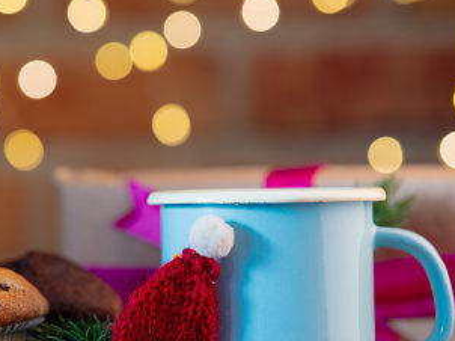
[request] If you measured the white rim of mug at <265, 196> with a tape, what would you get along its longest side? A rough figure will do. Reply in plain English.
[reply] Around 84mm, longest side.
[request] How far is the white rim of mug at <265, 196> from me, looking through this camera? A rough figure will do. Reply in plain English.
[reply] 505mm or so.
